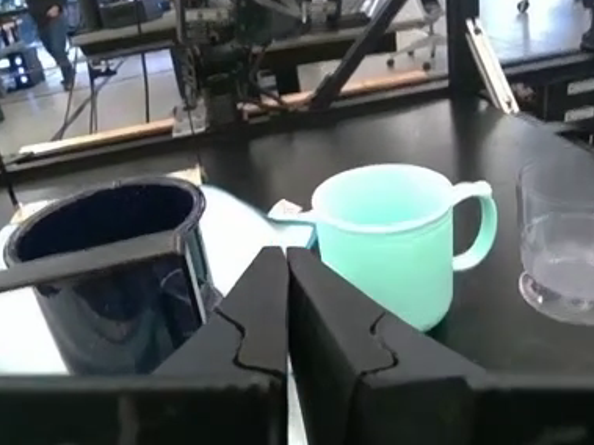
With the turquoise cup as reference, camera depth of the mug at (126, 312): closer.
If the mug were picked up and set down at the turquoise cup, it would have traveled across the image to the right.
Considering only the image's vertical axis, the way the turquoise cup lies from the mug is up.
